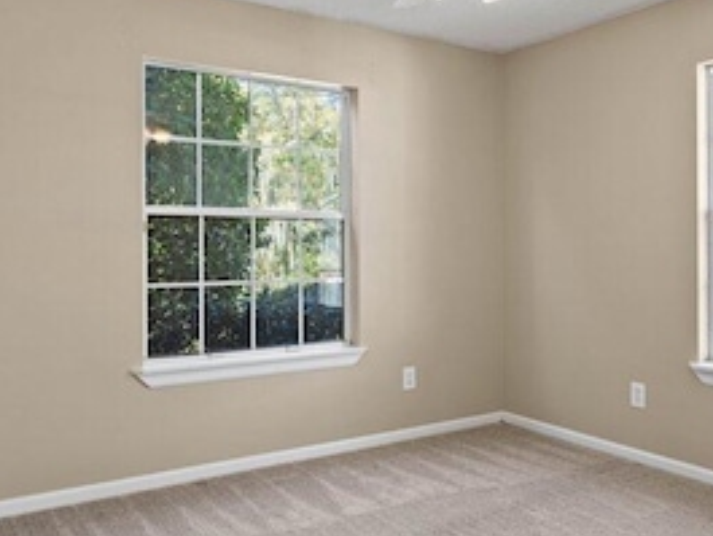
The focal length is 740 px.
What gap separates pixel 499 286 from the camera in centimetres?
488

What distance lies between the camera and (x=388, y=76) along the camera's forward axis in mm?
4413

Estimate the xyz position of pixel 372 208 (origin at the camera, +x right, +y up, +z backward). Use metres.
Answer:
(0.11, 0.35, -4.35)

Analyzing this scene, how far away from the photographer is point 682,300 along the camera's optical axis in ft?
12.1

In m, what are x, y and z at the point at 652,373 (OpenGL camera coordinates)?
(1.59, -0.56, -3.84)

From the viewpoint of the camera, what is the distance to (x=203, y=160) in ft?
12.7

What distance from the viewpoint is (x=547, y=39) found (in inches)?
176

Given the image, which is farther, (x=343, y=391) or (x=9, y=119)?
(x=343, y=391)

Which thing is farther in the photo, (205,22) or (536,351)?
(536,351)

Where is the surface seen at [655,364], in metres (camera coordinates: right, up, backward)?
(1.60, -0.51, -3.83)

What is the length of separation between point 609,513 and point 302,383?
5.69 feet

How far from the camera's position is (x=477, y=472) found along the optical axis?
383 centimetres

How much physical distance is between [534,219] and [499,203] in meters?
0.33

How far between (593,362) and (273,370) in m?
1.83

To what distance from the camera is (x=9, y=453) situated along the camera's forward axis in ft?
11.0

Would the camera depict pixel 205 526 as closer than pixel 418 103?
Yes

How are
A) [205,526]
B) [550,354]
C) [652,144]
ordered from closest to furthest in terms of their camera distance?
[205,526]
[652,144]
[550,354]

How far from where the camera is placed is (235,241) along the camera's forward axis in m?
3.98

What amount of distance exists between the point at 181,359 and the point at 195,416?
295mm

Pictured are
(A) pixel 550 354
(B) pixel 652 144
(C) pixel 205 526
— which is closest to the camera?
(C) pixel 205 526

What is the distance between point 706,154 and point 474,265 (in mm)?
1629

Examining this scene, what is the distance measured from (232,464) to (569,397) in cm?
199

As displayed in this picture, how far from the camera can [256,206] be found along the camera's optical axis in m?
4.04
